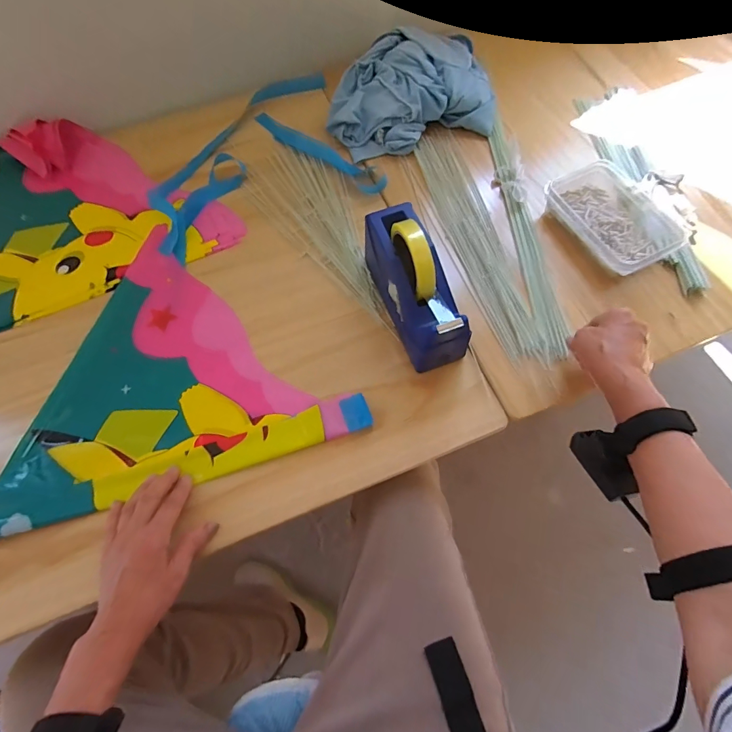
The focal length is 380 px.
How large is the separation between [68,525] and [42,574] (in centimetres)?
5.6

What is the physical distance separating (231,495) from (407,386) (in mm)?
257

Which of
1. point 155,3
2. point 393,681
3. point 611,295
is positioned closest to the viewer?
point 393,681

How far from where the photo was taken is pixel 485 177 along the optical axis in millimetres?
634

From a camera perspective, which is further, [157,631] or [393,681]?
[157,631]

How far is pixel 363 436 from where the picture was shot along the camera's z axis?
481 mm

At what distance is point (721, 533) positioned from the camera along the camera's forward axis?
0.883ft

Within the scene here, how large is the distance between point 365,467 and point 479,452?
601 mm

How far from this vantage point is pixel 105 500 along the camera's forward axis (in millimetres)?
462

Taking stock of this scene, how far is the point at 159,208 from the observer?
0.605 meters

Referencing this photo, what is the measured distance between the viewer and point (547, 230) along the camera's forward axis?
0.606 meters

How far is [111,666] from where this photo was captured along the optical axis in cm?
32.9

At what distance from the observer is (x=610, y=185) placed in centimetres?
59.5

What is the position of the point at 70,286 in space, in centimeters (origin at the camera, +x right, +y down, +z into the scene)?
(-44.7, -12.0, 58.3)

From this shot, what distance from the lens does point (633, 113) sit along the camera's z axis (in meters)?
0.660

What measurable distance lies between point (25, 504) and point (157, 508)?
18.3cm

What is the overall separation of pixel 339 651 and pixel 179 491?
252 millimetres

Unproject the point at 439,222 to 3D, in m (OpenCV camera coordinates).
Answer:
(0.112, -0.221, 0.590)

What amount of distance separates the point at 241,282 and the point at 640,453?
1.742 ft

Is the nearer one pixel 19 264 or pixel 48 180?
pixel 19 264

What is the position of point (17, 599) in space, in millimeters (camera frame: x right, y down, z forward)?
(-388, 260, 428)

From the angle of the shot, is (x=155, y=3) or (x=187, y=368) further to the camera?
(x=155, y=3)

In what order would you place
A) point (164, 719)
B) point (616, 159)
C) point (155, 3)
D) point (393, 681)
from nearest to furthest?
point (393, 681)
point (164, 719)
point (616, 159)
point (155, 3)
